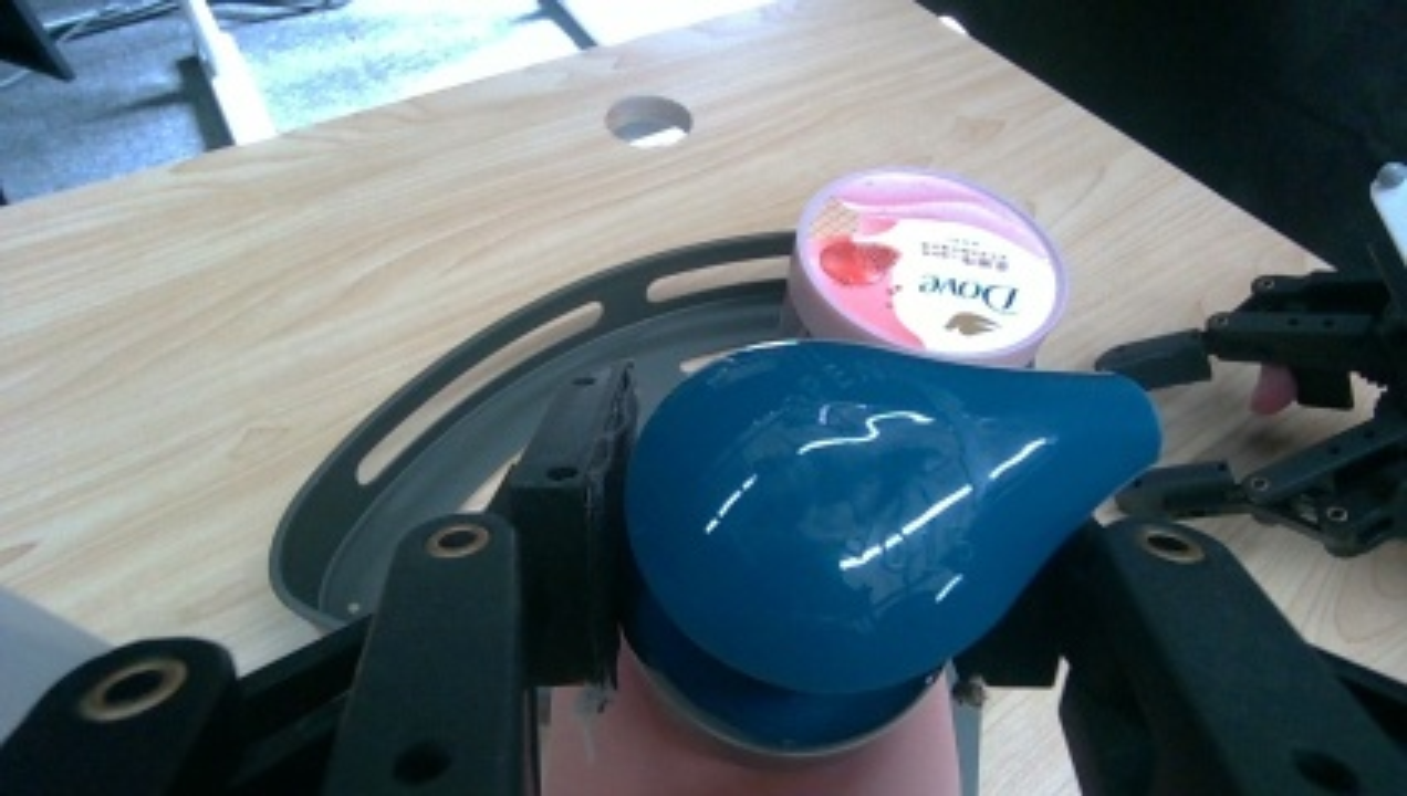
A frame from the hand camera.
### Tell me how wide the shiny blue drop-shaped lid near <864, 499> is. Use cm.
4.5 cm

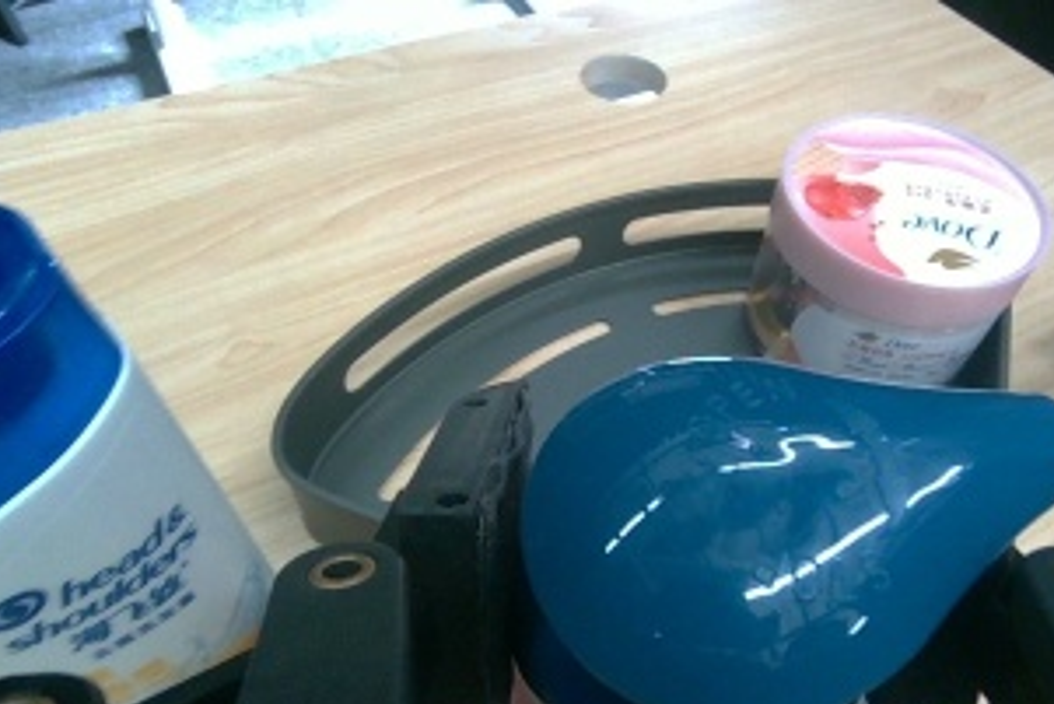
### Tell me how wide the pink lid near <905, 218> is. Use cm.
8.8 cm

